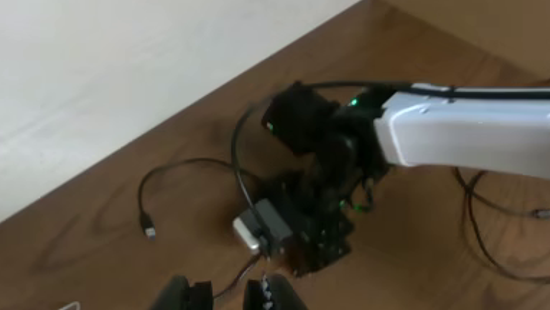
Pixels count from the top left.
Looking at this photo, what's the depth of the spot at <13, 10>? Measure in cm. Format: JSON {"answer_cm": 49.4}
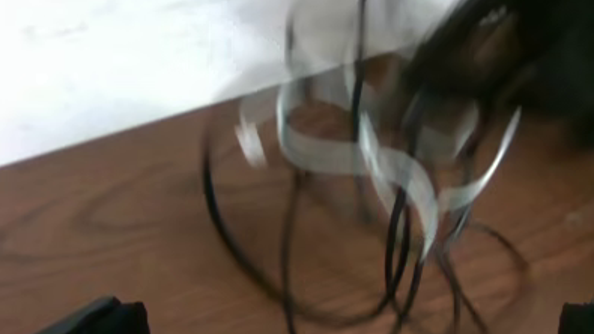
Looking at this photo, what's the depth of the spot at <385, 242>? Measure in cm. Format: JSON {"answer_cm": 48.8}
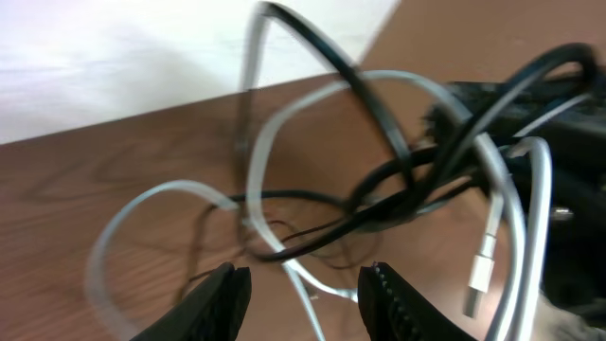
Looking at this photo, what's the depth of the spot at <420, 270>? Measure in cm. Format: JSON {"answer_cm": 69.8}
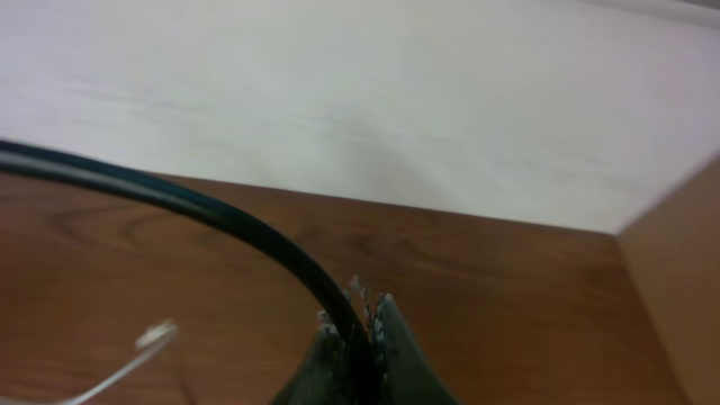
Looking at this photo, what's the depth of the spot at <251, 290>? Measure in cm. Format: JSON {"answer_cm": 48.8}
